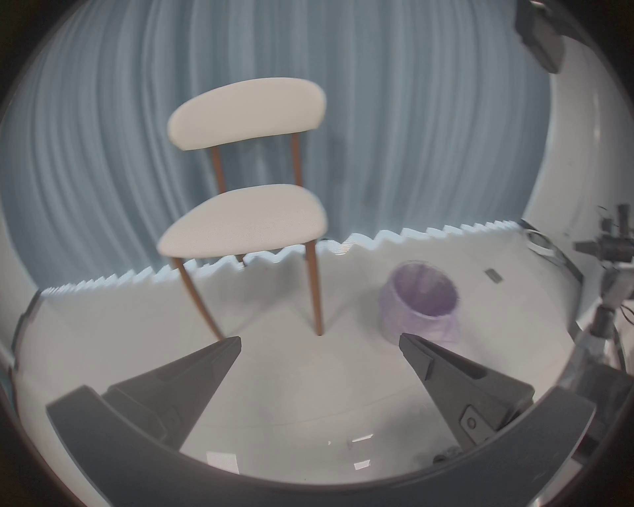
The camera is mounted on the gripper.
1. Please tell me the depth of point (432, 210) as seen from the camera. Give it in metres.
approx. 0.954 metres
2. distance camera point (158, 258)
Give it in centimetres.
approx. 81.6 centimetres
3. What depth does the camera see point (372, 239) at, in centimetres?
approx. 101.6 centimetres
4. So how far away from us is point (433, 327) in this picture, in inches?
approx. 15.3 inches
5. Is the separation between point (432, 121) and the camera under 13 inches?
no
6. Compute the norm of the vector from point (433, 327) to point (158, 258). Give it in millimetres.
approx. 1368 millimetres
